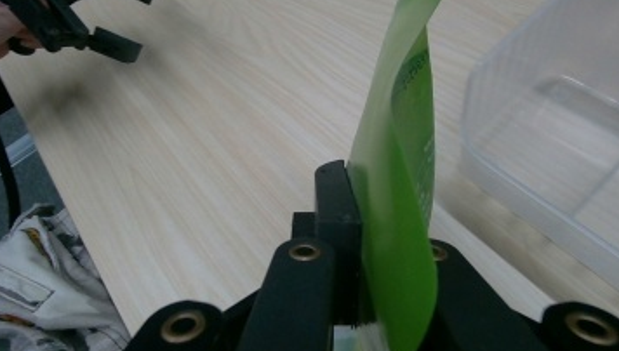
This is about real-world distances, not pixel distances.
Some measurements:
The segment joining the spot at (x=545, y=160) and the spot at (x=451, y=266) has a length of 26.1 centimeters.
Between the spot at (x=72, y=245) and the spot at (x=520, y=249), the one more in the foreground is the spot at (x=520, y=249).
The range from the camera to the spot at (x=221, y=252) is 30.0 centimeters.
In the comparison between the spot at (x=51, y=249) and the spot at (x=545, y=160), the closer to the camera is the spot at (x=545, y=160).
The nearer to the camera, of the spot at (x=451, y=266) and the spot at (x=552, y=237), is the spot at (x=451, y=266).
